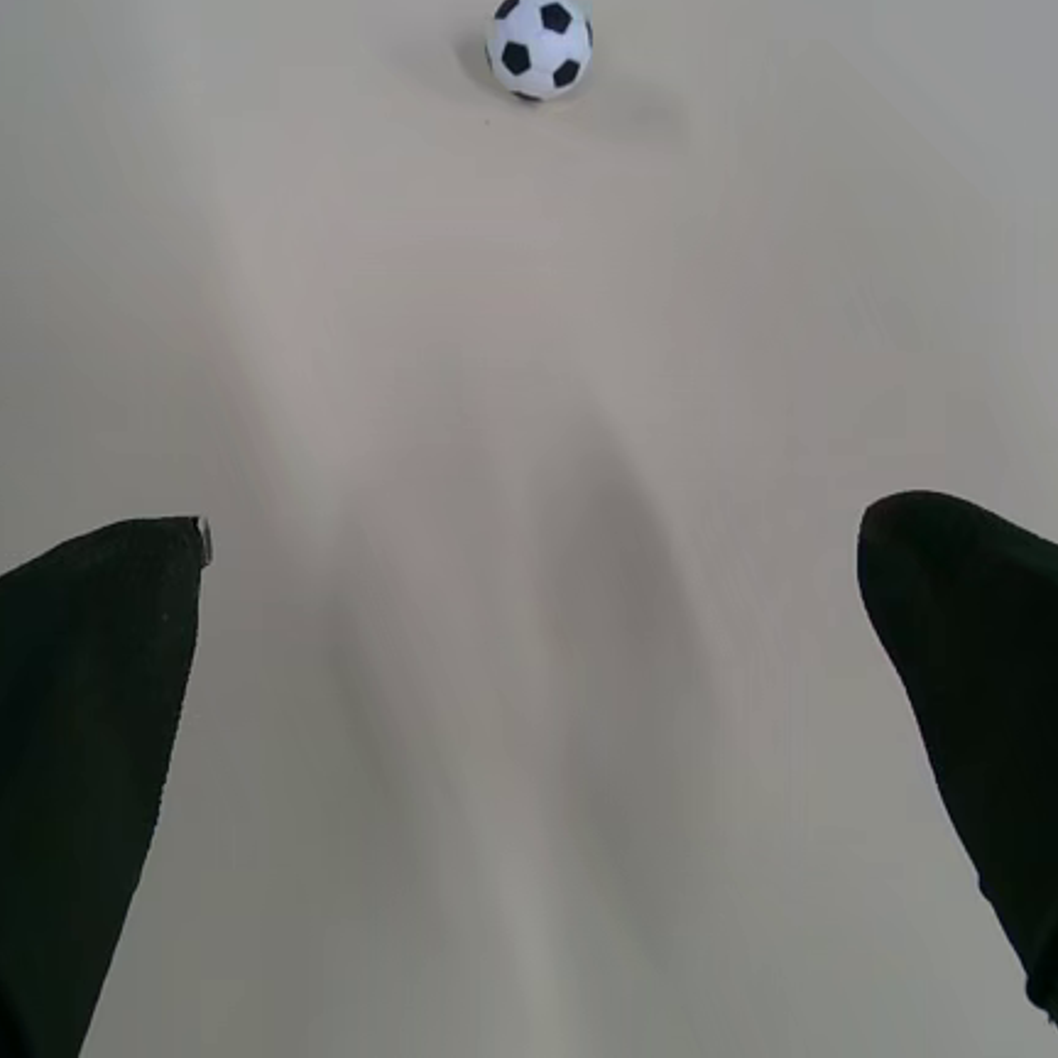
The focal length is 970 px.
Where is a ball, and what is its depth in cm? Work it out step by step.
Position in the image: (540, 30)
Edges: (488, 44), (591, 44)
Span in pixels = 591 − 488 = 103 px
True span ≈ 2.1 cm
Depth = focal length × true span / span in pixels = 970 × 2.1 / 103 = 19.8 cm
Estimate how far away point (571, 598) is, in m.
0.15
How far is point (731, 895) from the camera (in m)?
0.12
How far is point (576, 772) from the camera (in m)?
0.13
